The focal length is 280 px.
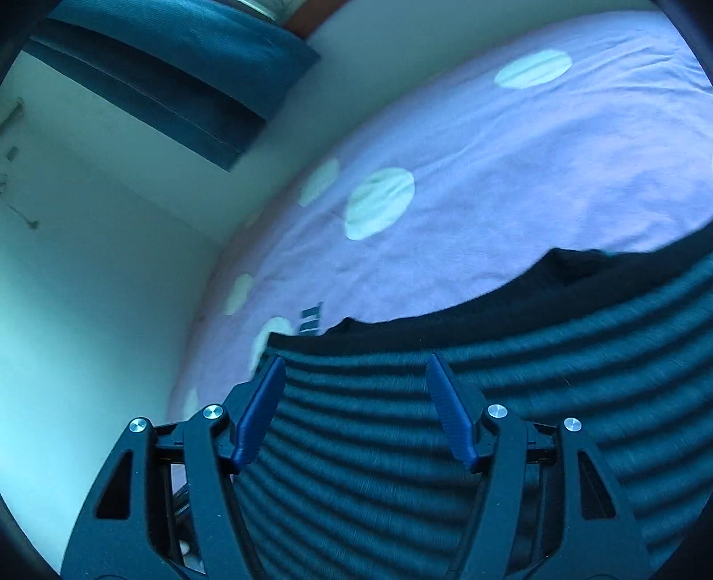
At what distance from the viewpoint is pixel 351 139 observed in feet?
1.610

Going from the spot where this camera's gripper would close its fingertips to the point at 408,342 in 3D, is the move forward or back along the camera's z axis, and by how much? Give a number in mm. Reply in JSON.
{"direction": "forward", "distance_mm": 68}

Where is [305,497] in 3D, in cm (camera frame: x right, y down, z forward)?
(-4.4, 18.0, 19.0)

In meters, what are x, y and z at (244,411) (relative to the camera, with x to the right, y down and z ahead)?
(-0.035, 0.038, 0.077)

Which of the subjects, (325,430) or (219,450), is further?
(325,430)

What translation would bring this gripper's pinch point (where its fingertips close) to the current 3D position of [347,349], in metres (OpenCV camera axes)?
(-0.008, 0.014, 0.113)

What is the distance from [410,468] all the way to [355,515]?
61 mm

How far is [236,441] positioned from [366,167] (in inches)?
15.32

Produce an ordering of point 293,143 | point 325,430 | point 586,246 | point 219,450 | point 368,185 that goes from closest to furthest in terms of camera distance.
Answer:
1. point 219,450
2. point 586,246
3. point 325,430
4. point 368,185
5. point 293,143

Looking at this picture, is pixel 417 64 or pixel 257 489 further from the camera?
pixel 417 64

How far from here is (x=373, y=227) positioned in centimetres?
29.8

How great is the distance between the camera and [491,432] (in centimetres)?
6.7

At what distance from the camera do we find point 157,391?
767mm

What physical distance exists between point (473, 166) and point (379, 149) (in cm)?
19.9

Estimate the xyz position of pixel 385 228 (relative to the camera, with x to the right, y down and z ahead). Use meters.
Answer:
(0.031, -0.065, 0.280)

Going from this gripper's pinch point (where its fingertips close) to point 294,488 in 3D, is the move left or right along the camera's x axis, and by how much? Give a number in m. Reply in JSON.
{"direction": "left", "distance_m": 0.057}

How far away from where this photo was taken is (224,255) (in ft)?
3.204

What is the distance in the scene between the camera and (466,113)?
0.858ft

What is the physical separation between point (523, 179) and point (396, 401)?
19.5 cm

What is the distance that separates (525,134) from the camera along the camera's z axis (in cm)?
18.6

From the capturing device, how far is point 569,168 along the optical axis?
0.145m

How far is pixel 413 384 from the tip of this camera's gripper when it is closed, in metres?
0.068

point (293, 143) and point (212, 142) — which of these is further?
point (293, 143)

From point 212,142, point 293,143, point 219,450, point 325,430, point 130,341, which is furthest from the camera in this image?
point 130,341

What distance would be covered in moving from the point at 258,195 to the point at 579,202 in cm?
80.4

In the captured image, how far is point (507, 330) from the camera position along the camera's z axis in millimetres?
145

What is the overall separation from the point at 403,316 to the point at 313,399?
0.118 metres
